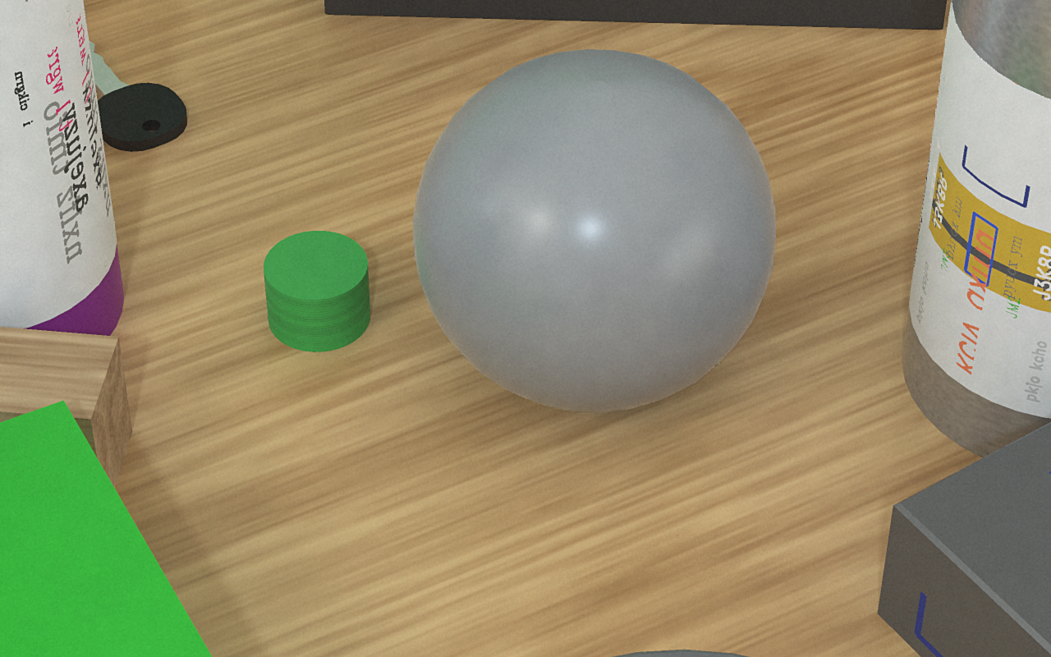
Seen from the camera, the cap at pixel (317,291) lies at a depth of 19.7 in.
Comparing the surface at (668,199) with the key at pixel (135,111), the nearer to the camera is the surface at (668,199).
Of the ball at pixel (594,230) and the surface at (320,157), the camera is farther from the surface at (320,157).
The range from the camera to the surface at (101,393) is 18.4 in.
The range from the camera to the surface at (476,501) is 18.9 in.
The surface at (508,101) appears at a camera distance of 18.3 in.
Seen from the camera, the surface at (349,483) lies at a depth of 19.0 in.
